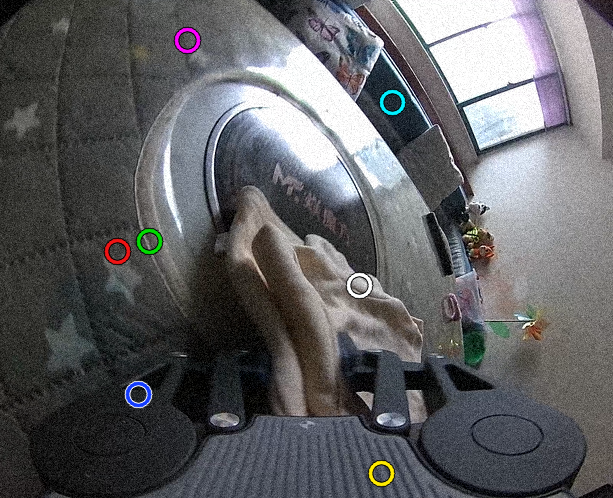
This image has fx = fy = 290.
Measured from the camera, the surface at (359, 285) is 0.220 m away.
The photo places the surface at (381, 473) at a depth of 0.046 m.
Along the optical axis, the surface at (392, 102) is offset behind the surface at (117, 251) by 1.458 m.
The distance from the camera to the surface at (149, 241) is 0.128 m.
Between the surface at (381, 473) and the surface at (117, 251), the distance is 0.134 m.
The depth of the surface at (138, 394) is 0.063 m.
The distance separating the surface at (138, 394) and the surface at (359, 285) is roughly 0.181 m.
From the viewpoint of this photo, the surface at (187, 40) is 0.176 m away.
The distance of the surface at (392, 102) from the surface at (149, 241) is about 1.905 m.
